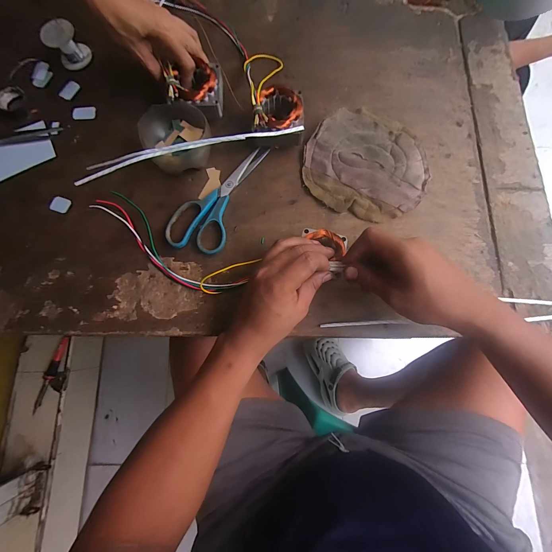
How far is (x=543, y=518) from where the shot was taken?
2.913 ft

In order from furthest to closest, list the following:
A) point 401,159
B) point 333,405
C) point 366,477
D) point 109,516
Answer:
1. point 333,405
2. point 401,159
3. point 366,477
4. point 109,516

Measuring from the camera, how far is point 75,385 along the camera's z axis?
845 mm

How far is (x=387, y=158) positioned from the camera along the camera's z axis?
0.41 metres

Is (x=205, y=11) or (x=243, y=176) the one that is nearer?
(x=243, y=176)

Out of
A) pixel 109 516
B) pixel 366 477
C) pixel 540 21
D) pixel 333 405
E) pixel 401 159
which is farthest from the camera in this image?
pixel 540 21

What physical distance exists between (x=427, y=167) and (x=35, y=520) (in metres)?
1.22

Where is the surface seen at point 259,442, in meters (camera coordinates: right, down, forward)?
(-0.025, 0.257, 0.424)

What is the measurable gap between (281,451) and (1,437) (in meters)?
0.87

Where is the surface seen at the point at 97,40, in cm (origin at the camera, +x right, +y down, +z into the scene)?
(-29.7, -39.2, 45.6)

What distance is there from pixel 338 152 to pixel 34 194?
44.8cm

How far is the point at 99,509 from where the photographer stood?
0.26 metres

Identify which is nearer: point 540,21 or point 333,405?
point 333,405

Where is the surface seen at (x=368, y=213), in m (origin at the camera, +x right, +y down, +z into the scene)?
(0.132, -0.089, 0.391)

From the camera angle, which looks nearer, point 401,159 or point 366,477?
point 366,477

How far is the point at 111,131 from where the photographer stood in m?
0.42

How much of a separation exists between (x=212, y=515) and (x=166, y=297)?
1.069ft

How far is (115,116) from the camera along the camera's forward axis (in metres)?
0.43

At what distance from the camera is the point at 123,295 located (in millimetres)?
368

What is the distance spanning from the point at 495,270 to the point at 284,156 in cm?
34.1

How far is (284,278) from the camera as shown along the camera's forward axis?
278mm

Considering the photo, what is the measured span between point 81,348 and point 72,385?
110mm

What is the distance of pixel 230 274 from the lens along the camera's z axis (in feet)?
1.24
